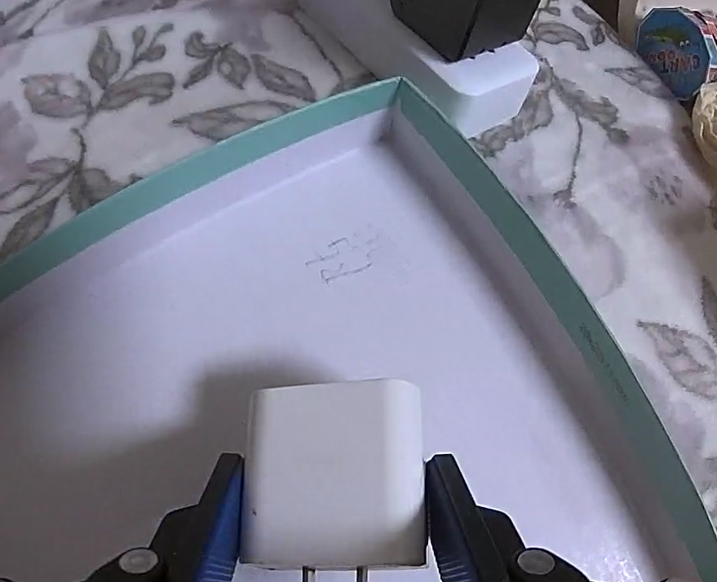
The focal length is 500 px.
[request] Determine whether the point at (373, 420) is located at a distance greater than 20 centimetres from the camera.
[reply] No.
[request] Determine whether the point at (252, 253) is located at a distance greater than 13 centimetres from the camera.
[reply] Yes.
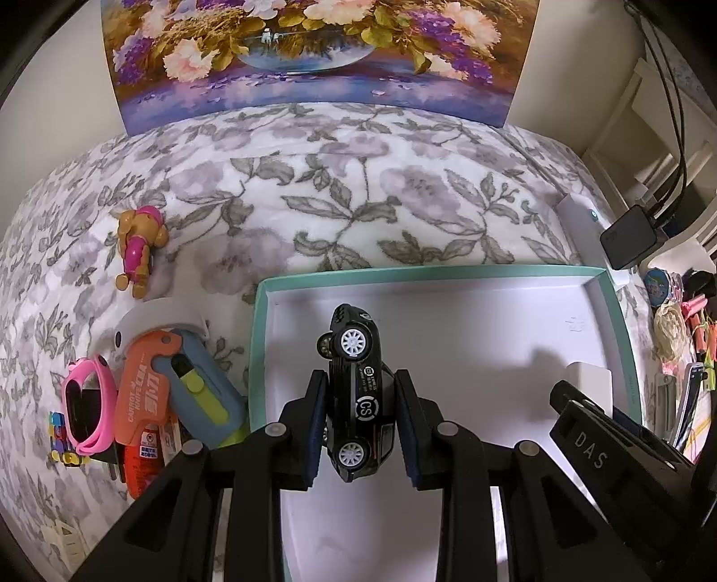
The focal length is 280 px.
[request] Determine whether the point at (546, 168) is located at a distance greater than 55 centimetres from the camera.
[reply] No.
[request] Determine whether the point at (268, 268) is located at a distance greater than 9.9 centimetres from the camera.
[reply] Yes.
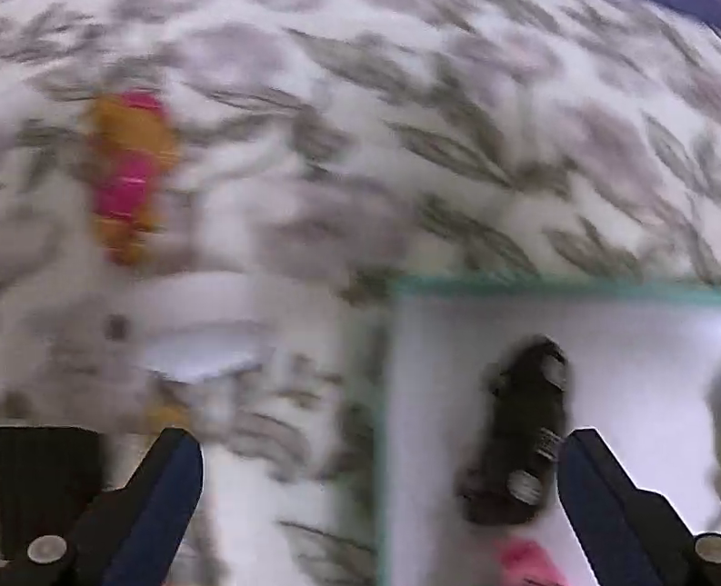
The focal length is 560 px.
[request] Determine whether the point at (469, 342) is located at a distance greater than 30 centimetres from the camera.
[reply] No.
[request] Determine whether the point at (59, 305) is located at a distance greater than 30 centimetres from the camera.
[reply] No.
